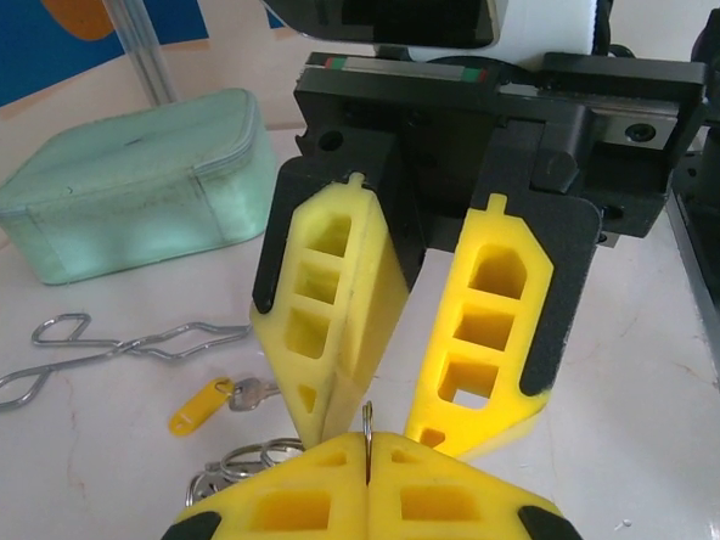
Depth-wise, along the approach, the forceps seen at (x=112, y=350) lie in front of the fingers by 24.2 cm.
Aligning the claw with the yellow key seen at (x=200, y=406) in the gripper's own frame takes 10.9 cm to the left and 13.8 cm down.
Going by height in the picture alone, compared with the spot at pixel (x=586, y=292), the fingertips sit lower.
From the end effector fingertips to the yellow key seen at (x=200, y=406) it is 24.9 cm.
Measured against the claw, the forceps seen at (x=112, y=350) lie left.
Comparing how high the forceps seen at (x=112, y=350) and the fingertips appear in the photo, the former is higher.
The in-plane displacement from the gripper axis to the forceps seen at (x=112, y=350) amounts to 19.9 cm to the left and 13.9 cm down.
